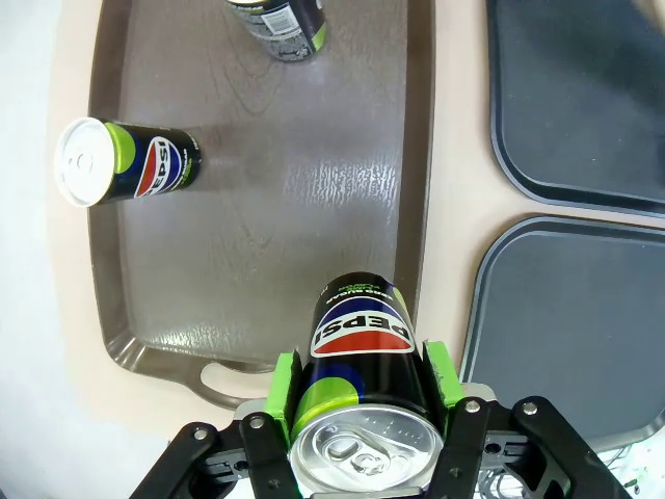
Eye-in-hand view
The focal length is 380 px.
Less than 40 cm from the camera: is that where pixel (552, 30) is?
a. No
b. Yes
b.
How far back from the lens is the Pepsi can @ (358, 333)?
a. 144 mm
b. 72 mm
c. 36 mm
a.
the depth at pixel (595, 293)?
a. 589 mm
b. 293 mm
b.
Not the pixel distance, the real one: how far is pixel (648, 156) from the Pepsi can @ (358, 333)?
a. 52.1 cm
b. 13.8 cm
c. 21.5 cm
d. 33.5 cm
d.
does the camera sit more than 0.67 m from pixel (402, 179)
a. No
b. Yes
a.
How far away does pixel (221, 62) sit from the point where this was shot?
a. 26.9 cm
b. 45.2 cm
a.
